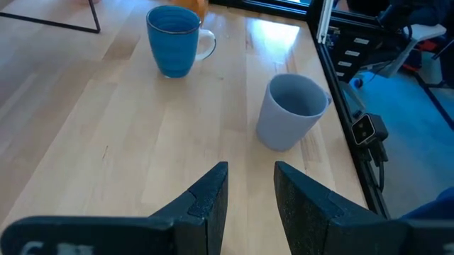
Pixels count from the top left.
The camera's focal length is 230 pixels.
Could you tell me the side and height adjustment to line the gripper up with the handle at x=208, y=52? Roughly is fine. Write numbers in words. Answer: six centimetres left, then five centimetres up
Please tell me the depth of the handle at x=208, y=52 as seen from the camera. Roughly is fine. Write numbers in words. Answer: forty-nine centimetres
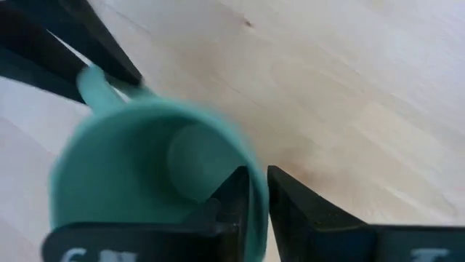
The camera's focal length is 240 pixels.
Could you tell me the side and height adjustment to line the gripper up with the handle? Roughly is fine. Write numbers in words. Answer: seven centimetres left, then three centimetres up
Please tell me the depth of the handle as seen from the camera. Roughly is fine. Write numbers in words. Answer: eleven centimetres
